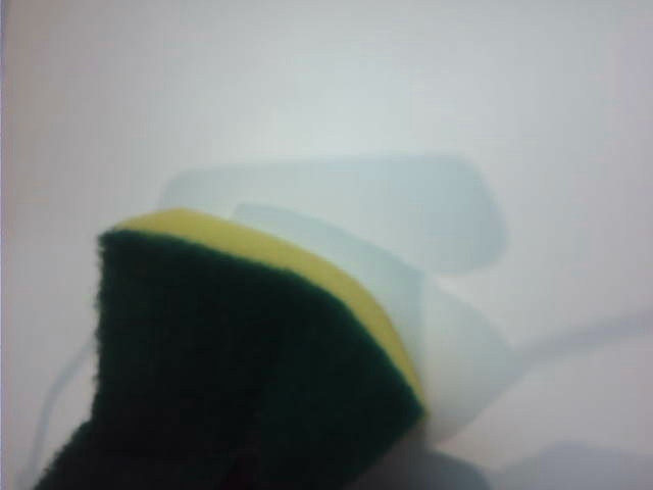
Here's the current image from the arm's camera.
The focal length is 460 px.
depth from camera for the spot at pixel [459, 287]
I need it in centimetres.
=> 8.3 cm
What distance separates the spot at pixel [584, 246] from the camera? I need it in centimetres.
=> 7.5 cm
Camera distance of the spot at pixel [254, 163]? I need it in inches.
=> 4.0 in
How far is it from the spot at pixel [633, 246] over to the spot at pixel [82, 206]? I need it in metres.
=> 0.124 m
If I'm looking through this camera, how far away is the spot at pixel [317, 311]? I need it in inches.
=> 3.1 in
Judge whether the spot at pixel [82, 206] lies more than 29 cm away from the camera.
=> nope
